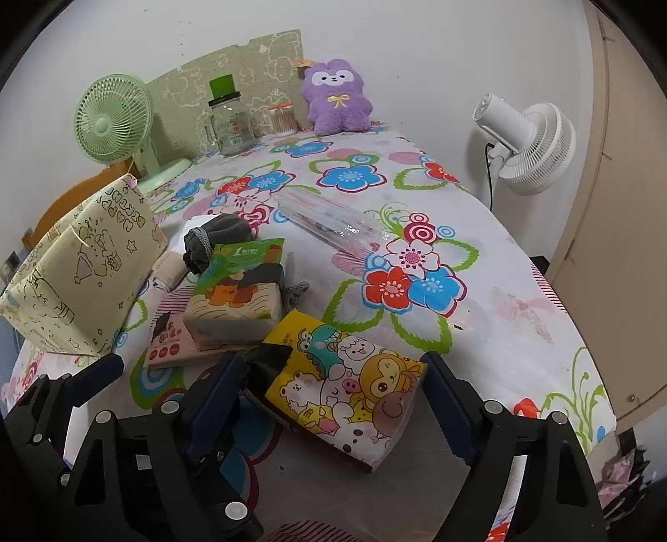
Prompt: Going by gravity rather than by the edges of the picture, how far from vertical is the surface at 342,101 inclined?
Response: Approximately 33°.

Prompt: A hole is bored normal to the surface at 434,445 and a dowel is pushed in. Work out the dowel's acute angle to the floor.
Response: Approximately 90°.

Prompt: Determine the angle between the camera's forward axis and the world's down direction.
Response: Approximately 47°.

